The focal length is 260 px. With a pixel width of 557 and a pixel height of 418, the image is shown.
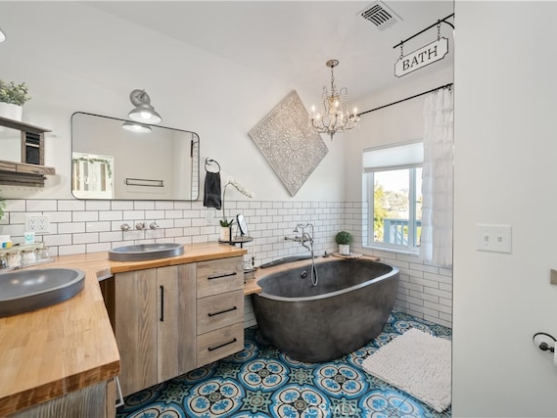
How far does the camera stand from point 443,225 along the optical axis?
2633mm

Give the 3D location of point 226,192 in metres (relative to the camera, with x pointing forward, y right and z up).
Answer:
(2.59, -0.52, 0.17)

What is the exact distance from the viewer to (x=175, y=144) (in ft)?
7.52

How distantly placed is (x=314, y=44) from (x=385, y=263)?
2498 millimetres

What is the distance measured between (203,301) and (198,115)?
1668mm

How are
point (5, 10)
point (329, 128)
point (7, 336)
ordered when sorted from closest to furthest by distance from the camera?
1. point (7, 336)
2. point (5, 10)
3. point (329, 128)

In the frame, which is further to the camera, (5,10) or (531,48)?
(5,10)

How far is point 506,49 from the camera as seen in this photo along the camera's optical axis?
42.2 inches

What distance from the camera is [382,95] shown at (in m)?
3.30

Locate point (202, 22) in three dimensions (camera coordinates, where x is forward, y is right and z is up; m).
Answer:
(2.09, -0.62, 1.52)

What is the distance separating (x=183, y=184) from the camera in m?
2.33

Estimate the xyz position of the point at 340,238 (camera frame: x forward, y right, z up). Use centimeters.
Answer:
(351, 84, -40)

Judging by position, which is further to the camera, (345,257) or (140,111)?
(345,257)

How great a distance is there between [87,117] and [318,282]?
2.66 metres

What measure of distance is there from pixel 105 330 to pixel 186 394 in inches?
56.0

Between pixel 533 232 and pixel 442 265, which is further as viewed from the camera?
pixel 442 265

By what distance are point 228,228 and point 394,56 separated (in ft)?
7.66

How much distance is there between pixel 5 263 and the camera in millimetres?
1338

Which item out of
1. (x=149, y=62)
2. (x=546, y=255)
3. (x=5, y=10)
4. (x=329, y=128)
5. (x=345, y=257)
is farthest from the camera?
(x=345, y=257)

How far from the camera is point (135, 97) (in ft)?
6.31

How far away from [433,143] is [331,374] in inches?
94.9

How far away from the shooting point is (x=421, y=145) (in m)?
2.98

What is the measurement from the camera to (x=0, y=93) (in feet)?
5.01
